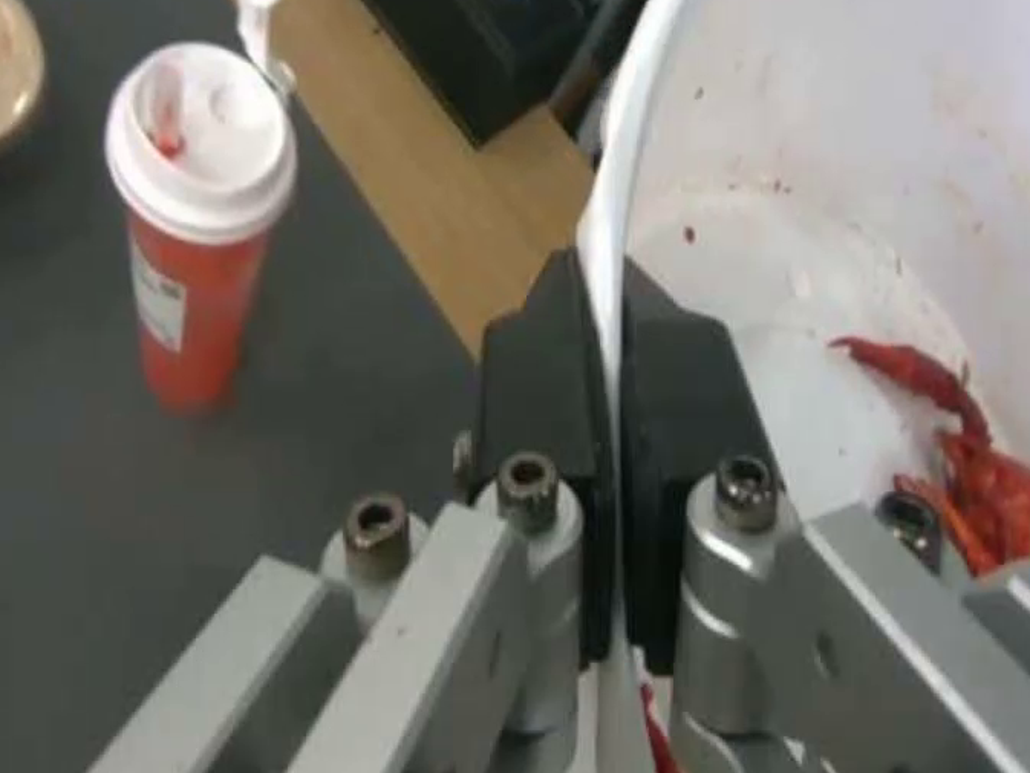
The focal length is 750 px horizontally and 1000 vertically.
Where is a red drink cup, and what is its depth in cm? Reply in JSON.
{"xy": [195, 231], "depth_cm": 35.8}
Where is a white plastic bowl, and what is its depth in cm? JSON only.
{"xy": [1016, 94], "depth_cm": 19.2}
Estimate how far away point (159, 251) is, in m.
0.376
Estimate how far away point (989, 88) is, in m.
0.194
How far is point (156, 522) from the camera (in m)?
0.462
